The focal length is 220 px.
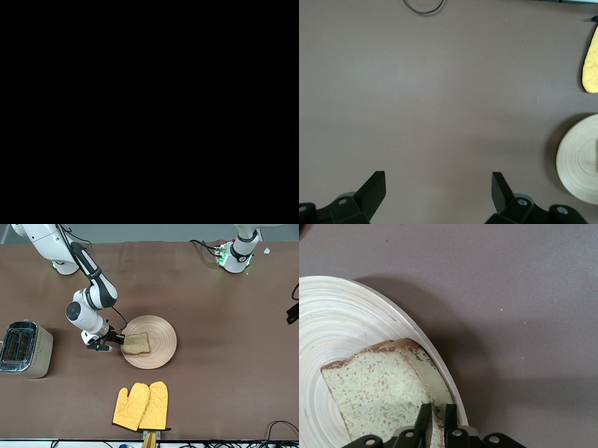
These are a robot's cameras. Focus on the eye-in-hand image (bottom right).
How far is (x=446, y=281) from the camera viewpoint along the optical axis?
0.660 ft

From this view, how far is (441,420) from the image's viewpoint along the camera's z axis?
154 millimetres

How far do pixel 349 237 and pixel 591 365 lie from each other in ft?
0.85

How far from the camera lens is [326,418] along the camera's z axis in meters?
0.26

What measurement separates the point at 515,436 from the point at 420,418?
0.11m

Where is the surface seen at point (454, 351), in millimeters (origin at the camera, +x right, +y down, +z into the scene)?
(5, 14, 208)

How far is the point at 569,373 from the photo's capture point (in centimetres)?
17.5

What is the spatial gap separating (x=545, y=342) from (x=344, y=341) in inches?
7.59

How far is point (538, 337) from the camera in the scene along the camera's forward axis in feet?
0.59

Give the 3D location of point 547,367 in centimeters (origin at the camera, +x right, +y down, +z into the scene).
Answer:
(8.2, 2.6, 18.1)

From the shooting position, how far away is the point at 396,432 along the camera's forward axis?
127mm

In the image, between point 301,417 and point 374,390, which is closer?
point 374,390

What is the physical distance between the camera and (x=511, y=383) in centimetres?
19.3

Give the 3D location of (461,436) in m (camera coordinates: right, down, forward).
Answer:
(0.007, 0.052, 0.114)

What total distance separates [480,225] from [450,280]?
0.170 ft

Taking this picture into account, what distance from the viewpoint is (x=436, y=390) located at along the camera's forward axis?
6.22 inches

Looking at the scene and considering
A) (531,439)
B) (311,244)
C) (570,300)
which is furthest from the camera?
(311,244)

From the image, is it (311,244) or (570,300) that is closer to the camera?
(570,300)

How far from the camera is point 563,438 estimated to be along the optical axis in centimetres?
18.4

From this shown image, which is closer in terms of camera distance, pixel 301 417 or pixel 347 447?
pixel 347 447

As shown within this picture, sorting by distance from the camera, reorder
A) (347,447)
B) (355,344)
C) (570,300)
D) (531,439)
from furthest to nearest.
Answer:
(355,344)
(531,439)
(570,300)
(347,447)

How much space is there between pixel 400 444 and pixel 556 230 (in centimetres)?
17.9

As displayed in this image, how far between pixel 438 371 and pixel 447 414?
0.04 m
